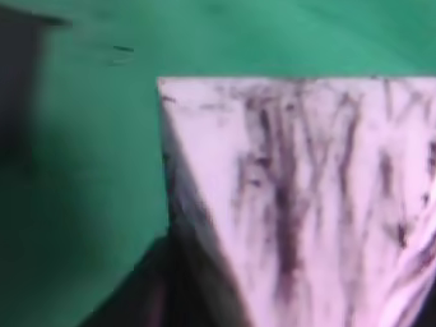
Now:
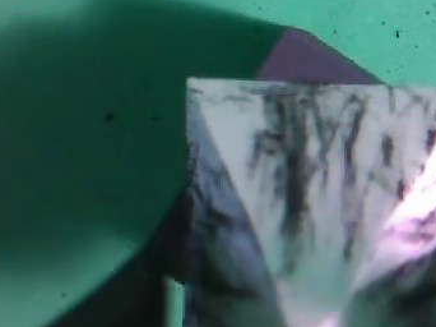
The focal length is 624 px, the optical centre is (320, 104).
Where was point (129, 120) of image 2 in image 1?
out of view
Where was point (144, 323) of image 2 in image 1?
on the gripper
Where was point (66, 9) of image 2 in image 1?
out of view
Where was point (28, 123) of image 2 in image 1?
out of view
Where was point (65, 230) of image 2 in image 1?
out of view
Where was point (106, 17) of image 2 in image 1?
out of view
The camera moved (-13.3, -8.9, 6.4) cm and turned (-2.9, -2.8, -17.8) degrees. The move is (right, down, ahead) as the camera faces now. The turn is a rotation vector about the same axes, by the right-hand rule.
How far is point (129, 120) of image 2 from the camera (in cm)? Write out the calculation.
Match in image 1: out of view, so can't triangulate
Estimated depth ~ 21.1 cm
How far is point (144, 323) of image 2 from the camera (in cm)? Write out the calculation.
Match in image 1: it moves with the camera, so can't triangulate
Estimated depth ~ 9.8 cm
